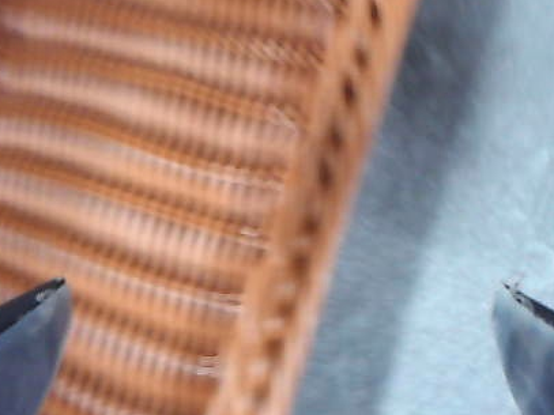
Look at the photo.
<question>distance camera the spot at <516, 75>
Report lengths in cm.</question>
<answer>That's 19.1 centimeters.</answer>
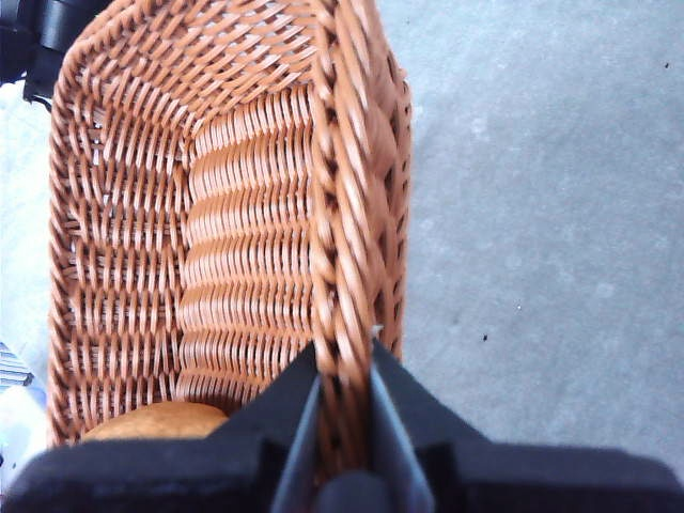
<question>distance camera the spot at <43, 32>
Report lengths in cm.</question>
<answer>That's 37.4 centimeters.</answer>
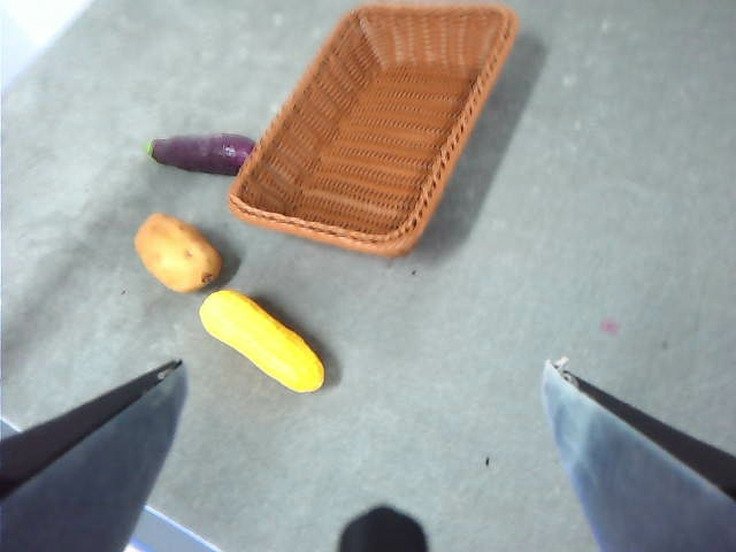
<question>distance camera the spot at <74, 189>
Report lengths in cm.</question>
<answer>That's 62.8 centimeters.</answer>
